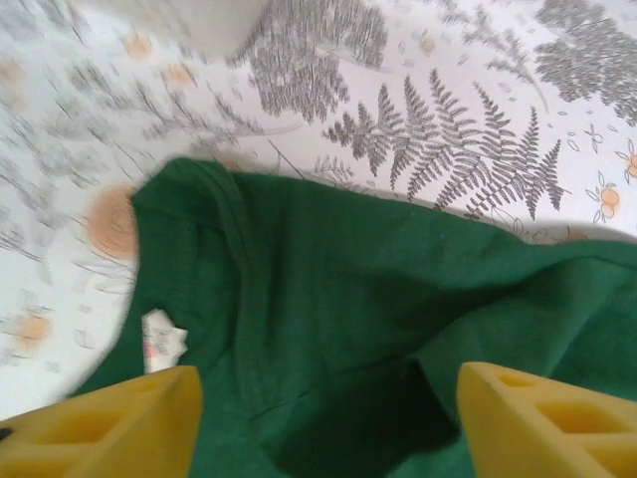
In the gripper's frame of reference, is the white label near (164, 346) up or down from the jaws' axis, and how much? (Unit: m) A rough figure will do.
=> Move the gripper 0.06 m down.
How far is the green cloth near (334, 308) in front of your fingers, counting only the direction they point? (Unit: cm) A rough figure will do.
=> Approx. 9 cm.
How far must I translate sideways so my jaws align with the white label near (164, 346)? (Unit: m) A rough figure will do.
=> Estimate: 0.08 m to the left.
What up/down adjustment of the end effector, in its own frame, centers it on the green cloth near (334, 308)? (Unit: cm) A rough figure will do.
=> It's 5 cm down.
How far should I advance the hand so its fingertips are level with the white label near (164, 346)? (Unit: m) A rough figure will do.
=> 0.08 m forward.
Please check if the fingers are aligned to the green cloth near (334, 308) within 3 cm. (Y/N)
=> N.
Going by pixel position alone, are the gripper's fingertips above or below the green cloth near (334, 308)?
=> In the shot, the gripper's fingertips are below the green cloth near (334, 308).
